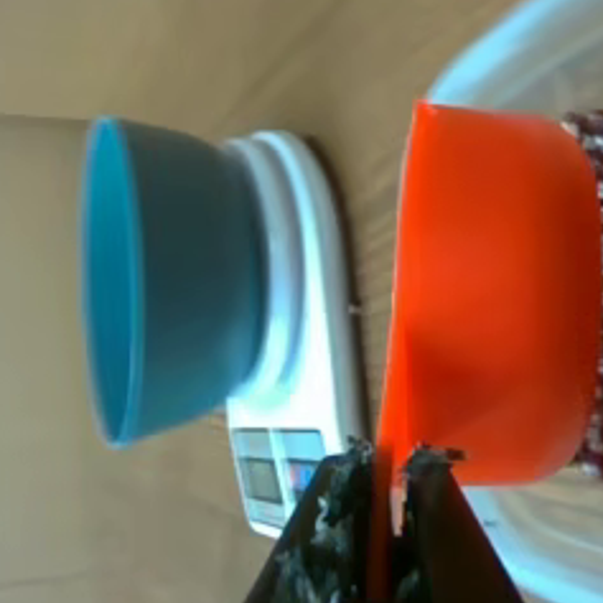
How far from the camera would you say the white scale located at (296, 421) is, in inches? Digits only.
16
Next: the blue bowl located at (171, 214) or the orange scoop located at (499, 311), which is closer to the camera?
orange scoop
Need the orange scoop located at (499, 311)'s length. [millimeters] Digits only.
57
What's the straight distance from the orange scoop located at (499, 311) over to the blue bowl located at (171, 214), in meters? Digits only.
0.28
